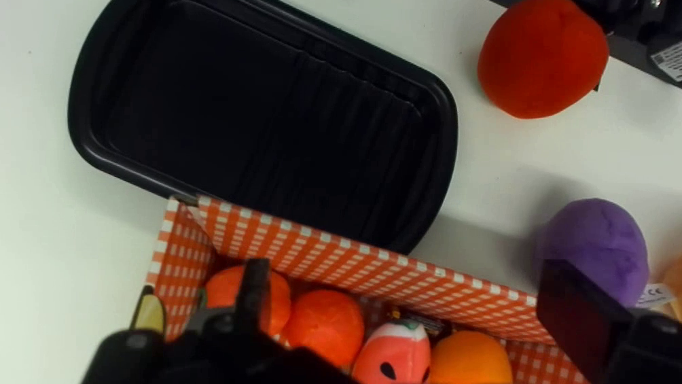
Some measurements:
Along the camera's viewing axis, the soft red watermelon plush toy seen at (395, 353) is 294 millimetres out.
The depth of the purple plush ball seen at (599, 241) is 326 millimetres.
The camera is separated from the point at (284, 51) by 360 millimetres.
